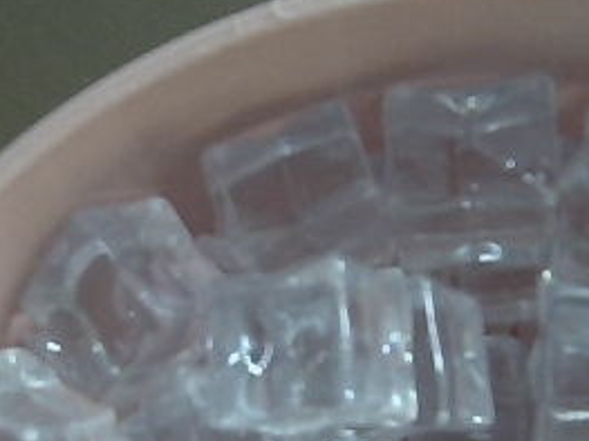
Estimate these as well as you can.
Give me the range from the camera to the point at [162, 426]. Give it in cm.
~15.3 cm
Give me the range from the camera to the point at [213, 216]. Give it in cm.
~16.1 cm
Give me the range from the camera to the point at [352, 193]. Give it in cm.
~15.7 cm
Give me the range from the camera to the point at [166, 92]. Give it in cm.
~13.6 cm
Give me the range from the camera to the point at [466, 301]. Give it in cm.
~15.8 cm
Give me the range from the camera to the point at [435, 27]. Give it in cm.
~14.1 cm
